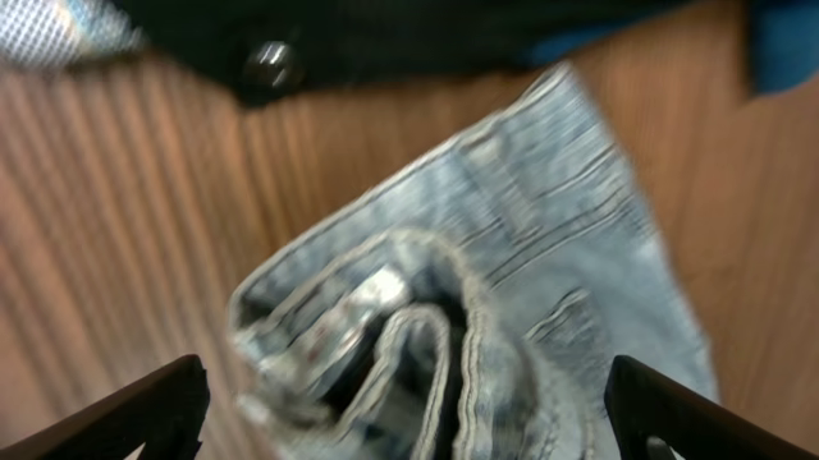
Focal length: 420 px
* **sideways offset of the denim located at 550,291 from fingertips:** Right: 0.065 metres
* **TCP approach distance the denim located at 550,291:** 0.089 metres
